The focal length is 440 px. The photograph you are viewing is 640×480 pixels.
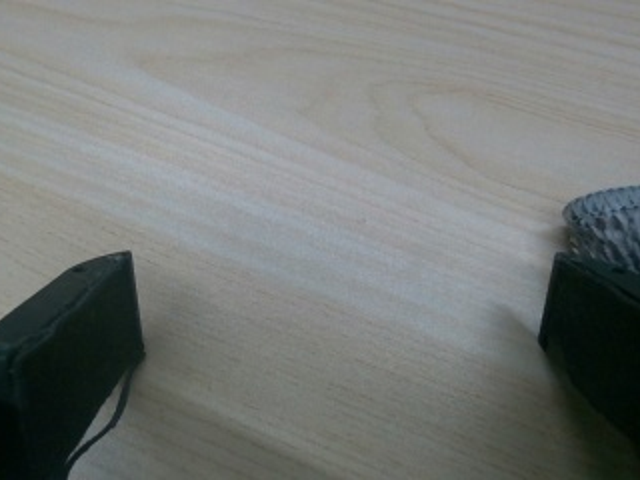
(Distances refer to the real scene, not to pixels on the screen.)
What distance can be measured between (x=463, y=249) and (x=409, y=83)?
0.191 feet

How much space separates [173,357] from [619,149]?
133mm

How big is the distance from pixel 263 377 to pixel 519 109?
10.7cm

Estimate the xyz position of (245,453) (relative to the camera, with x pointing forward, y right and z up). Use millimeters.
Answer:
(88, -15, -44)

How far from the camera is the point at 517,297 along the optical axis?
105mm

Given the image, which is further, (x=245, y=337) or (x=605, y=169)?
(x=605, y=169)

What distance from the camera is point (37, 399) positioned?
56mm

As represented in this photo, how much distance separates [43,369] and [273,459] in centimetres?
5.0

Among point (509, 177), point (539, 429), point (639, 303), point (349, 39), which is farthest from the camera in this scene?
point (349, 39)

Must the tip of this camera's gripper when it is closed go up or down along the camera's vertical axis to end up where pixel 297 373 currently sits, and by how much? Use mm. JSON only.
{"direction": "down", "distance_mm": 23}

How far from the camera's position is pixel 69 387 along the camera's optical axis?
0.062 m

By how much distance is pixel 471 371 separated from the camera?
0.318 ft

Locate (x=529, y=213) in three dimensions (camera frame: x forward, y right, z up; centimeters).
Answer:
(11.6, 5.5, 0.7)

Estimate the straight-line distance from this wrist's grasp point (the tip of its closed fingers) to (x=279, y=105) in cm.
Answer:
5.3

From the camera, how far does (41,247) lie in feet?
0.353

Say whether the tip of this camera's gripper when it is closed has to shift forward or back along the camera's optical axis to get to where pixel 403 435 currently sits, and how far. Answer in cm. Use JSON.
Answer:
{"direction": "back", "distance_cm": 2.2}

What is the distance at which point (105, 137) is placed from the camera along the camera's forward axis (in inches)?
4.87

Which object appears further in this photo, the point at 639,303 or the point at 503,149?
the point at 503,149

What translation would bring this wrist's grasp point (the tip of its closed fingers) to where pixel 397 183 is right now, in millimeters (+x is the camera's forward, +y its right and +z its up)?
(7, 17, 22)

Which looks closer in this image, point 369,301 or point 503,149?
point 369,301

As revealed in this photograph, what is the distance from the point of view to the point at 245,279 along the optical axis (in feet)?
0.346

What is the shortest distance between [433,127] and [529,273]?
0.050 m

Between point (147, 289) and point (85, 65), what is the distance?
8.4cm

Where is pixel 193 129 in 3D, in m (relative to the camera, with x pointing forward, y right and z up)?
(0.126, -0.037, 0.033)

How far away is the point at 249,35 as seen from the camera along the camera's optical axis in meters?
0.145

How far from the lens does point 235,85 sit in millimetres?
134

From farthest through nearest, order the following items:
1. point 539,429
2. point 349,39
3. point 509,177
point 349,39 → point 509,177 → point 539,429
